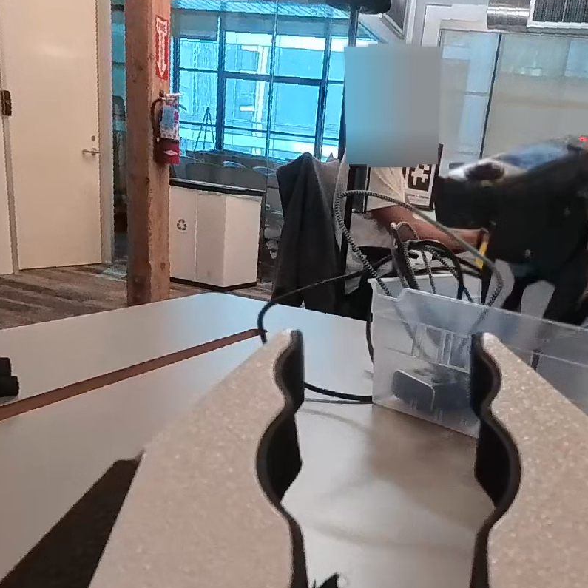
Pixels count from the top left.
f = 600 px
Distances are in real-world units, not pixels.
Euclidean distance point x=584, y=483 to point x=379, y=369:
40.2 cm.
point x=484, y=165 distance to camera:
38.0 cm.
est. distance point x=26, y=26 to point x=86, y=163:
95.3 cm.
